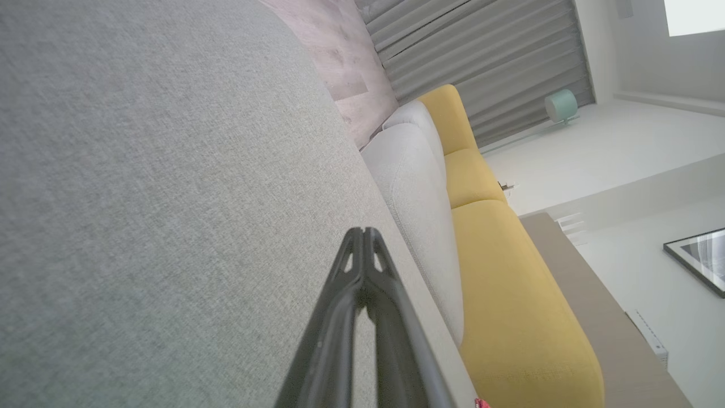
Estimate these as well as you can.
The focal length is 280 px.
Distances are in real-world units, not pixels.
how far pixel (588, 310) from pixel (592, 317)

Around 41 millimeters.

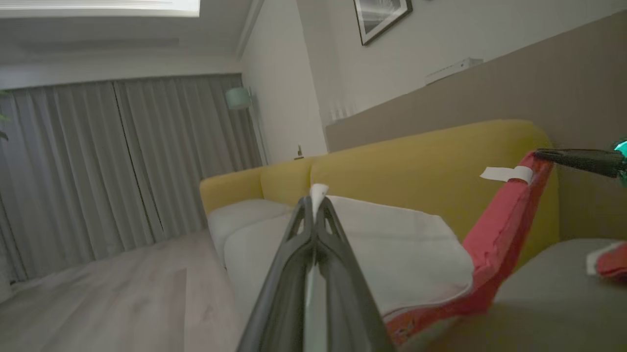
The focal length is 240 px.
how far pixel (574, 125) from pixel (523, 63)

Around 244 millimeters.

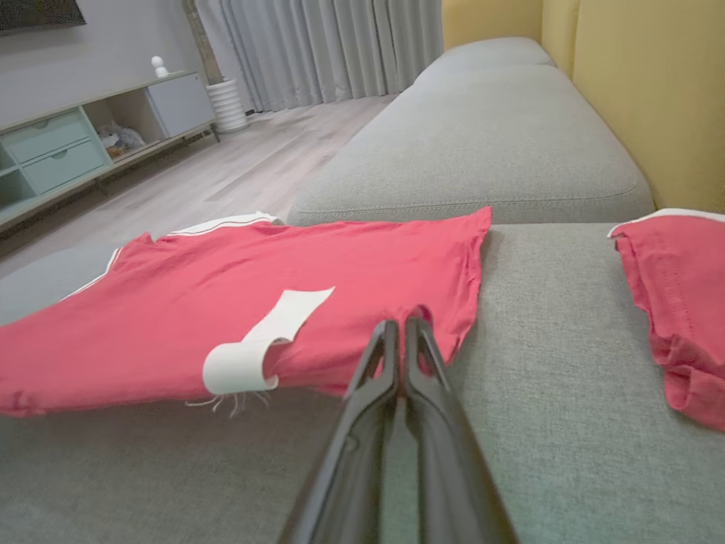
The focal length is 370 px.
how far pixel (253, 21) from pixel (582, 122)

Around 3704 millimeters.

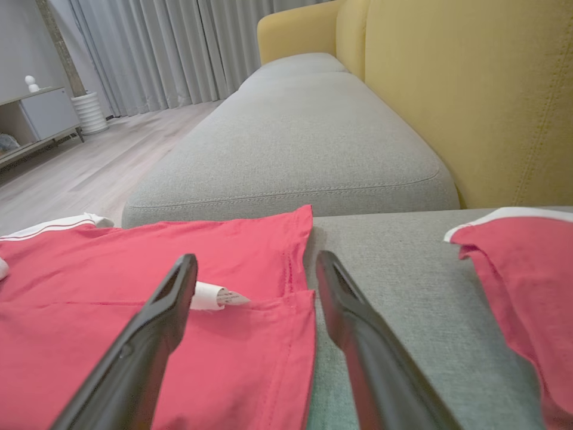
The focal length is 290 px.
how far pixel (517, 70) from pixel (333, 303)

Around 408 millimeters.

